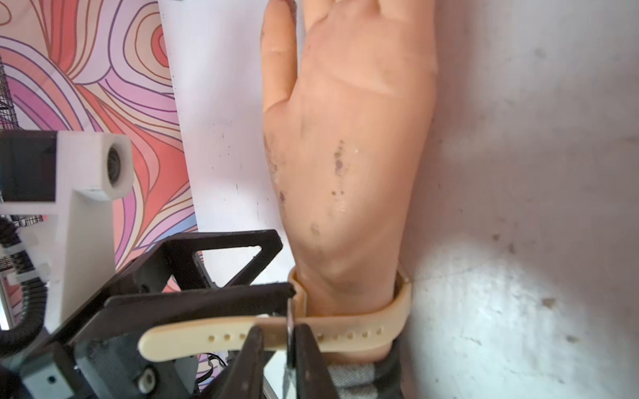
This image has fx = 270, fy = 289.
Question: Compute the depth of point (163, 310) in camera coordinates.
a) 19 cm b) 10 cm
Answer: b

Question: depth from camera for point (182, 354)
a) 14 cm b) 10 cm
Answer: b

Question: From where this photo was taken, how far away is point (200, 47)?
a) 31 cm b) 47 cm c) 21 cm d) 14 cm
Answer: a

